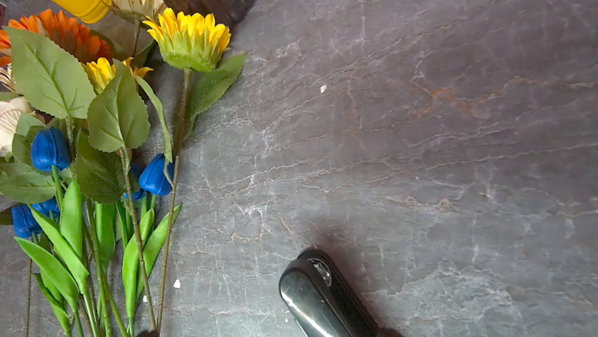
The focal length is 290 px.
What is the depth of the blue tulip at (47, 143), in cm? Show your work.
True size ≈ 3.8 cm
Edge pixels: (44, 130), (53, 166)
Size in pixels = √((53 - 44)² + (166 - 130)²) = 37 px
Depth = focal length · true size / size in pixels = 290 · 3.8 / 37 = 29.8 cm
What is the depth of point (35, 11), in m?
0.529
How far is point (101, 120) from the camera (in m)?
0.289
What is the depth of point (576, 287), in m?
0.183
